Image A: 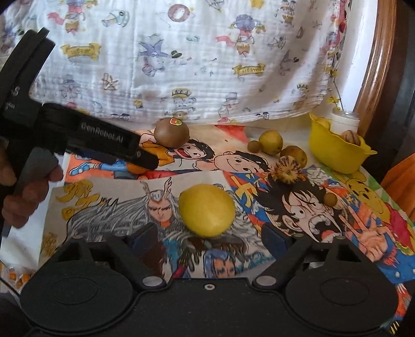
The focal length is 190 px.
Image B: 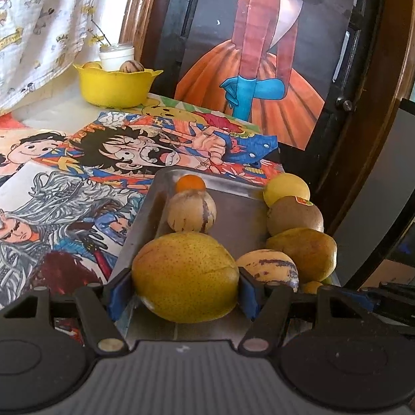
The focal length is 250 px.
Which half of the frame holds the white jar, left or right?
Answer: Left
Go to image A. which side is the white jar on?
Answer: Right
